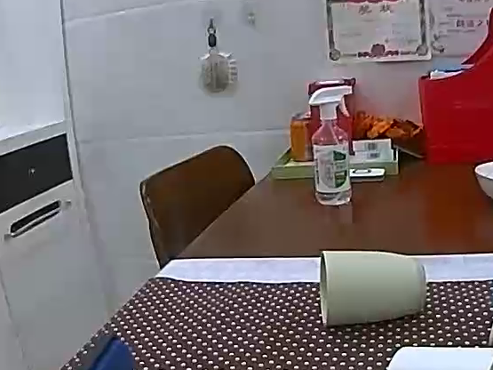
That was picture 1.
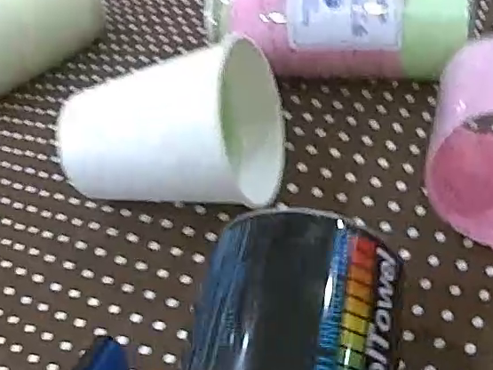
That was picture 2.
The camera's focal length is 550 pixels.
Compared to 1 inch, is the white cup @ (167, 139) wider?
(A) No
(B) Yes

(B)

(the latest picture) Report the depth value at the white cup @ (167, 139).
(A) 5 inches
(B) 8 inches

(B)

